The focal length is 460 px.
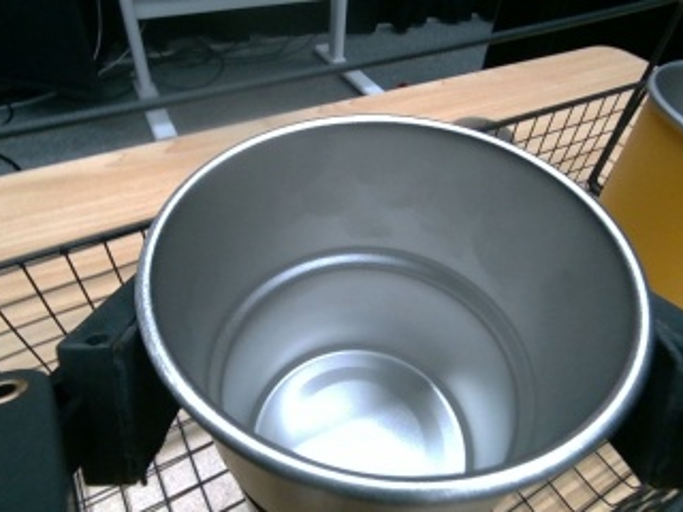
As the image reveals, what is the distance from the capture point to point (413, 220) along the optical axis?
101 mm

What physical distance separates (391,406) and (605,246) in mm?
63

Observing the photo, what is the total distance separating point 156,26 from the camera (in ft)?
5.857

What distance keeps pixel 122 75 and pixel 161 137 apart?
0.479 m

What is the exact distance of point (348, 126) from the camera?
0.088 meters

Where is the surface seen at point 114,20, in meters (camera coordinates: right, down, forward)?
(-0.818, -0.848, 1.625)

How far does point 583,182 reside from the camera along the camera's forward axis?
327 millimetres

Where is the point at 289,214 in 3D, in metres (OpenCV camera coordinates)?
(-0.011, -0.009, 0.095)

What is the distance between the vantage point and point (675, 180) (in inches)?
6.23

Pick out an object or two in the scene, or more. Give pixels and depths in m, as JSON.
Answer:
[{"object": "empty steel cup", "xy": [385, 329], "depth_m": 0.119}]

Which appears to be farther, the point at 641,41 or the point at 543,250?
the point at 641,41

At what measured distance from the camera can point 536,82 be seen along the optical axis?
0.427 metres

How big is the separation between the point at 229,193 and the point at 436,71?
1.894 meters

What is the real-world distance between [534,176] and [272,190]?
48 millimetres

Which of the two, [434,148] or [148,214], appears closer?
[434,148]

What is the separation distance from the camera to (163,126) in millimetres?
1409

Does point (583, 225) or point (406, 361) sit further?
point (406, 361)

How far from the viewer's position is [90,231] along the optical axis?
0.256m
